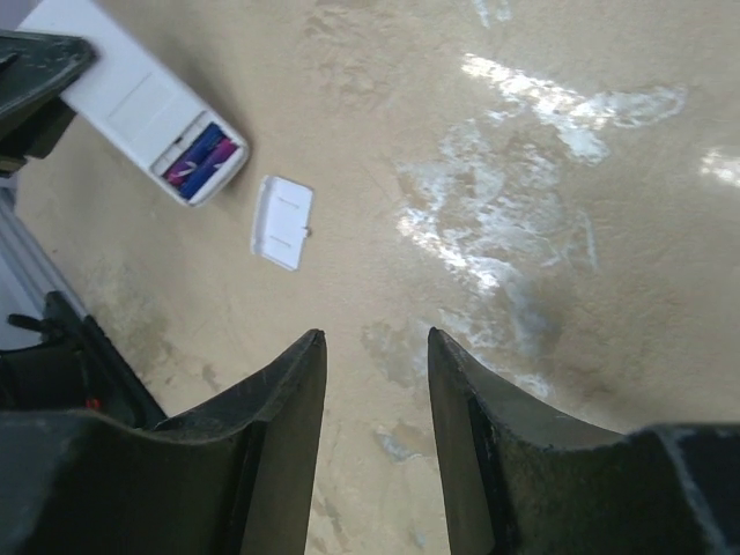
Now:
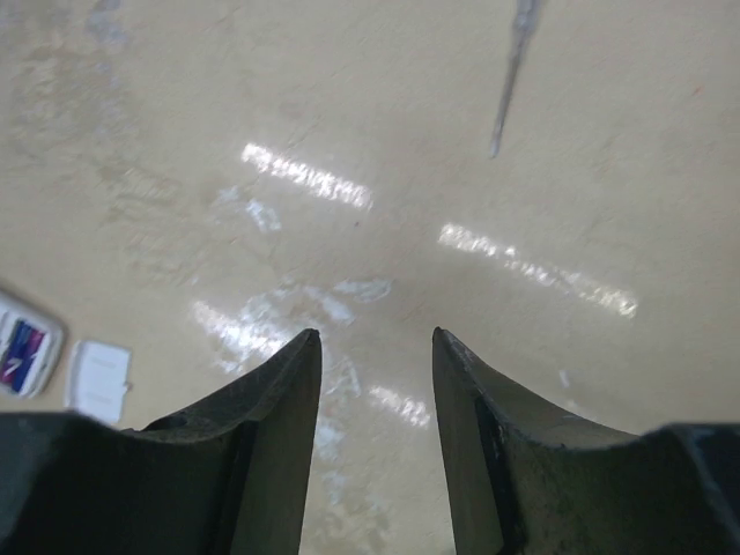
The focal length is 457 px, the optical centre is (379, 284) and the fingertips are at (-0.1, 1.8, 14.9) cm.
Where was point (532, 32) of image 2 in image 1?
out of view
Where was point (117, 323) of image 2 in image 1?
[304, 158]
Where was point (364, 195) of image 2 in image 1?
out of view
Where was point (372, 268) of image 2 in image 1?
[653, 72]
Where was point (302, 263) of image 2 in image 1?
[537, 67]
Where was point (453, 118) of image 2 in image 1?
out of view
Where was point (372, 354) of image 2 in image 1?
[630, 210]
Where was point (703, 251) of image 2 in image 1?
out of view
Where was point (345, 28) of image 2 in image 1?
out of view
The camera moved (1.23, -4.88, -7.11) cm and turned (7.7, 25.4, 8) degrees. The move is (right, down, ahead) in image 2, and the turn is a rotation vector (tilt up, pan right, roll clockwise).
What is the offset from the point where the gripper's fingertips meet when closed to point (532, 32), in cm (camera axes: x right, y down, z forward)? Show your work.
In image 1: out of view, so can't triangulate
Depth ≈ 23.8 cm
Right of the camera ≈ 8.1 cm
Down from the camera ≈ -13.3 cm
Offset = (right, down, depth) - fingertips = (8.1, -13.3, 23.8) - (-0.1, 1.8, 14.9) = (8.2, -15.1, 8.9) cm
Between the fingers? no
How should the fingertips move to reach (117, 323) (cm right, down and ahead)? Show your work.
In image 1: (304, 158)
Lens distortion: small
Corrected for the turn = (304, 158) rotated by (-7.7, -25.4, -8) degrees = (52, 234)
Disparity in y = 234 - 323 = -89 px
Pixels from centre = 234 - 284 = -50 px
Depth = (focal length · move down - pixels from centre · move ahead) / disparity = (457 · (-4.88) - (-50) · (-7.11)) / (-89) = (-2230.16 - 355.5) / (-89) = -2585.66 / (-89) = 29.1 cm
Right of the camera ≈ -16.9 cm
Down from the camera ≈ 2.5 cm
Offset = (right, down, depth) - fingertips = (-16.9, 2.5, 29.1) - (-0.1, 1.8, 14.9) = (-16.8, 0.7, 14.2) cm
Between the fingers? no
